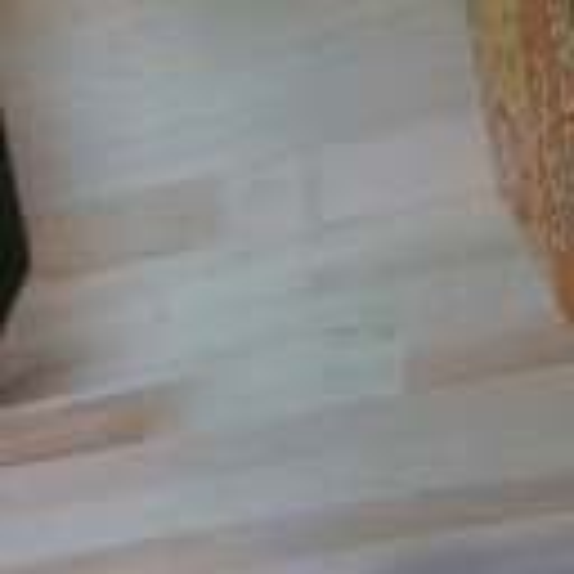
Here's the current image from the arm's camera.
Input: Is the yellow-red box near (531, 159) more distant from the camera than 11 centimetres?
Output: yes
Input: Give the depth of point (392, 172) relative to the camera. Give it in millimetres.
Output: It's 338 millimetres away.
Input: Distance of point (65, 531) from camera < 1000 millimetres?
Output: yes
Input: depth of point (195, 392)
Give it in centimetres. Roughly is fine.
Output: It's about 40 centimetres away.
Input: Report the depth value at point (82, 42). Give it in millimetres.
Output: Maybe 322 millimetres.
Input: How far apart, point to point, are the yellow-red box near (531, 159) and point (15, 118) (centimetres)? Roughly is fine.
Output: About 29 centimetres.
